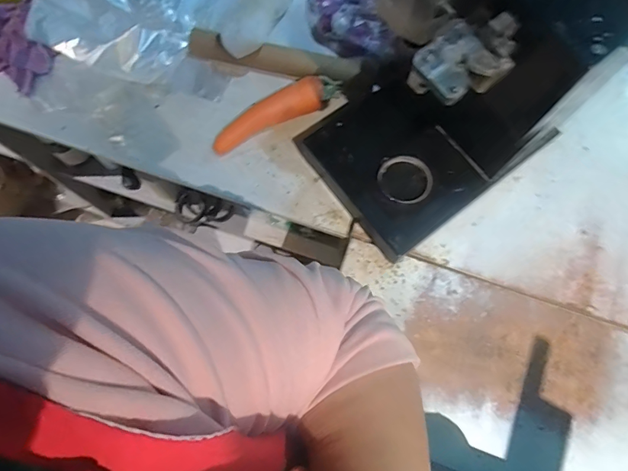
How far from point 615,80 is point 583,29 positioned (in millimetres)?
523

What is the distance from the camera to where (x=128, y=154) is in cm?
71.9

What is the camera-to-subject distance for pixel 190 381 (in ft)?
0.575

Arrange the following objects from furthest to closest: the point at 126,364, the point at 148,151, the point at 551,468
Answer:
the point at 148,151 → the point at 551,468 → the point at 126,364

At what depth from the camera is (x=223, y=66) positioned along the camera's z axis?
0.742 metres

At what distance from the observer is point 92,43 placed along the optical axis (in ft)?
2.505

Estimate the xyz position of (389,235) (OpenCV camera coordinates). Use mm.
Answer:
(119, -1, 635)

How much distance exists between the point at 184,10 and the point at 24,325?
0.781 metres

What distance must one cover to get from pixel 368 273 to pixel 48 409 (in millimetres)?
557

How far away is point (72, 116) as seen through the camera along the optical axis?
0.743 metres

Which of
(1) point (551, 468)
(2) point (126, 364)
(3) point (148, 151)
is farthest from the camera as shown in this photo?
(3) point (148, 151)

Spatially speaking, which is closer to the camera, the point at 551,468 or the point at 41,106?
the point at 551,468

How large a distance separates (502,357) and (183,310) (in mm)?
578

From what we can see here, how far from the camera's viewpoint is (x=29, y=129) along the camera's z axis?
747 millimetres

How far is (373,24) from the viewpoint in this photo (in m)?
0.728

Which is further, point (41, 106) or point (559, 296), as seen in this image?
point (41, 106)

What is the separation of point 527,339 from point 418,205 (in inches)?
10.60

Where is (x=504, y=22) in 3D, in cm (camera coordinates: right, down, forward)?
(16.5, -18.5, 34.8)

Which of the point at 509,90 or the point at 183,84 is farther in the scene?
the point at 183,84

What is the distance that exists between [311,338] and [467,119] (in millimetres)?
538

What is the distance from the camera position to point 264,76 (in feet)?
2.426

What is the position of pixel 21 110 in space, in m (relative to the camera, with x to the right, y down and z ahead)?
(-0.525, -0.225, 0.746)

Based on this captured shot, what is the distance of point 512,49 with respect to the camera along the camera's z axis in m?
0.374
